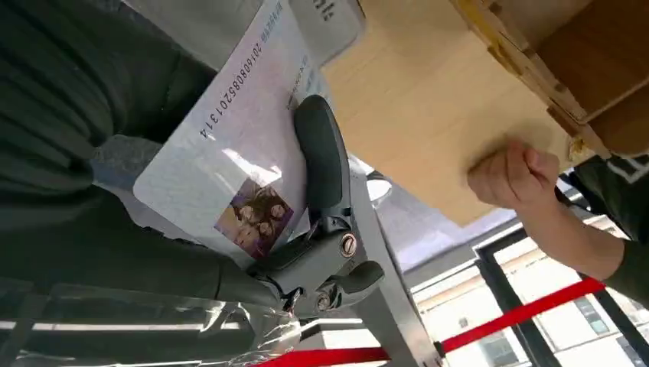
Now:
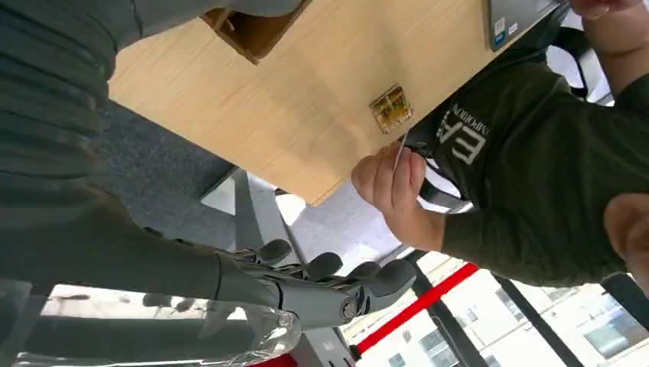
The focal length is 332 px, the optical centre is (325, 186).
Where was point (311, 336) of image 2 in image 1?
[405, 333]
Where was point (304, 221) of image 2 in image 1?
[386, 205]
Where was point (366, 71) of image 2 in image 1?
hidden
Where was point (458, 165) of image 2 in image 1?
[613, 182]
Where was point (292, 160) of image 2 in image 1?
[464, 187]
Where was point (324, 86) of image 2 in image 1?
[535, 117]
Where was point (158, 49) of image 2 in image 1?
[399, 91]
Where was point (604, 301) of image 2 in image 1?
out of view
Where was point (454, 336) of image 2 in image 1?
[528, 336]
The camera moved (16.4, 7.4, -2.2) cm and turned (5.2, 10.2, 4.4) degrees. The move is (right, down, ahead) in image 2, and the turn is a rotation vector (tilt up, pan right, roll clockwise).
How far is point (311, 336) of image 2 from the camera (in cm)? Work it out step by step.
Same point in image 1: (405, 333)
Lens distortion: small
Corrected for the turn = (405, 333) rotated by (-5.2, -10.2, -4.4) degrees = (359, 361)
Parallax in x = 359 − 311 = 48 px
Pixels from centre = 359 − 325 = 34 px
Depth = (focal length × move right − pixels from centre × move ahead) ÷ parallax = (332 × 16.4 − 34 × (-2.2)) ÷ 48 = (5444.8 − (-74.8)) ÷ 48 = 5519.6 ÷ 48 = 115.0 cm
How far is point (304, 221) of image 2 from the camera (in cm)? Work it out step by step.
Same point in image 1: (386, 205)
Lens distortion: small
Corrected for the turn = (386, 205) rotated by (-5.2, -10.2, -4.4) degrees = (329, 232)
Parallax in x = 329 − 304 = 25 px
Pixels from centre = 329 − 325 = 4 px
Depth = (focal length × move right − pixels from centre × move ahead) ÷ parallax = (332 × 16.4 − 4 × (-2.2)) ÷ 25 = (5444.8 − (-8.8)) ÷ 25 = 5453.6 ÷ 25 = 218.1 cm
